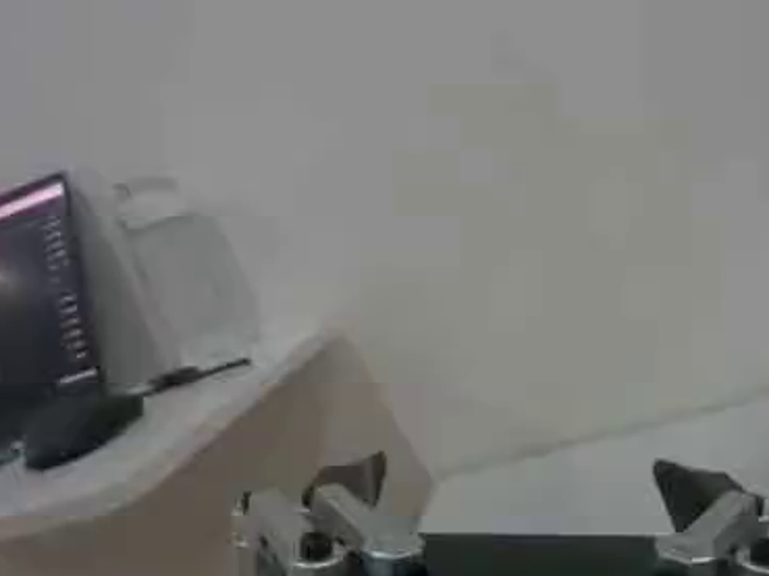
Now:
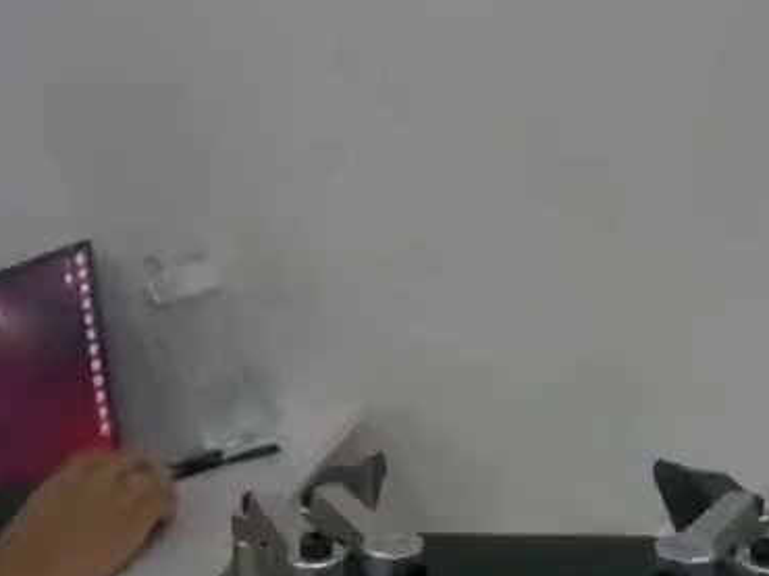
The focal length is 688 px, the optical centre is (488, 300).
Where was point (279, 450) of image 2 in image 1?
[250, 364]
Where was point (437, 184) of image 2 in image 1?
[396, 106]
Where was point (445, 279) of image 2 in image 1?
[407, 201]
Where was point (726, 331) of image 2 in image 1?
[676, 246]
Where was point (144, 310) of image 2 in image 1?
[119, 238]
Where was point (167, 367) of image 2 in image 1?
[143, 292]
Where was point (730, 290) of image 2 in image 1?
[680, 205]
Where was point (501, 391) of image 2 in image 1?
[463, 309]
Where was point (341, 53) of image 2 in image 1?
out of view
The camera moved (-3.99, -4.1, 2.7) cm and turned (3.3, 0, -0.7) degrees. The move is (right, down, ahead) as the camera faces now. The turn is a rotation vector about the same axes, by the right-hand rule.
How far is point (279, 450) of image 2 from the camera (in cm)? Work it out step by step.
Same point in image 1: (250, 364)
Lens distortion: small
Without the rotation = (250, 364) rotated by (-3.3, 0, 0.7) degrees = (247, 401)
Shift in y = 401 - 450 = -49 px
Pixels from centre = 401 - 300 = 101 px
Depth = (focal length * move down - pixels from centre * move ahead) / shift = (688 * (-4.1) - 101 * 2.7) / (-49) = (-2820.8 - 272.7) / (-49) = -3093.5 / (-49) = 63.1 cm
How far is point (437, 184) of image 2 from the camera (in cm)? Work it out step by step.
Same point in image 1: (396, 106)
Lens distortion: small
Without the rotation = (396, 106) rotated by (-3.3, 0, 0.7) degrees = (399, 147)
Shift in x = 399 - 437 = -38 px
Pixels from centre = 399 - 488 = -89 px
Depth = (focal length * move right - pixels from centre * move ahead) / shift = (688 * (-3.99) - (-89) * 2.7) / (-38) = (-2745.12 - (-240.3)) / (-38) = -2504.82 / (-38) = 65.9 cm
